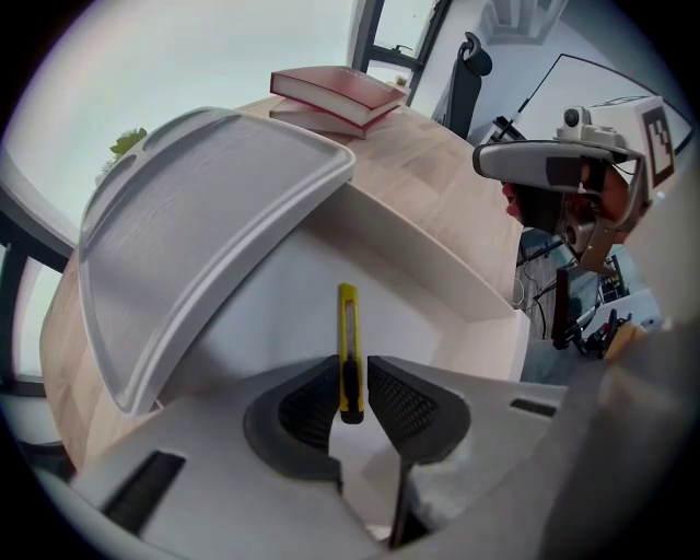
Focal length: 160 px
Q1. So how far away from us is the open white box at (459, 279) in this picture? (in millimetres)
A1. 106 millimetres

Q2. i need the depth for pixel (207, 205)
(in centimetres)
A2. 6.6 centimetres

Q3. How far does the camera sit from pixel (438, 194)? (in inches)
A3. 8.5 inches

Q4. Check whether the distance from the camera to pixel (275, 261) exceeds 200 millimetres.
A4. No

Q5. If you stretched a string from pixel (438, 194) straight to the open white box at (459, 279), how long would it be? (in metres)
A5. 0.177 metres

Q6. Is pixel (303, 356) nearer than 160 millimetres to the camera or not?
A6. Yes

